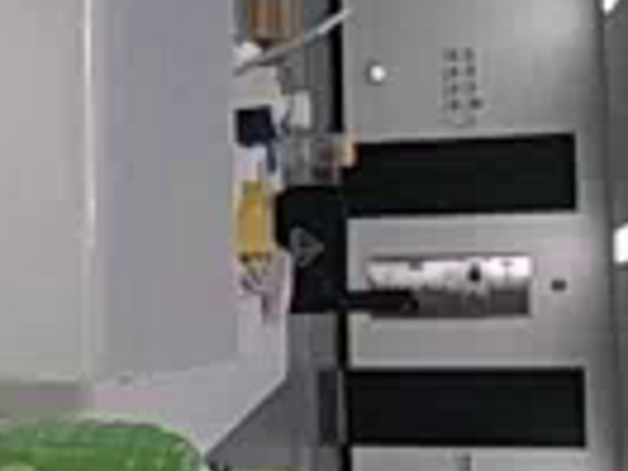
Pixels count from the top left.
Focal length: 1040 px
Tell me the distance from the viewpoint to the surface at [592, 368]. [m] 8.496 m
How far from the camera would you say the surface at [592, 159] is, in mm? 8433 mm
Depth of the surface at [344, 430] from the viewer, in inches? 349.2 in
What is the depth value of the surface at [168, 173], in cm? 58.7 cm
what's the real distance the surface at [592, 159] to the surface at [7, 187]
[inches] 332.3 in
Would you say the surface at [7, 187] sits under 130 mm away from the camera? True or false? false
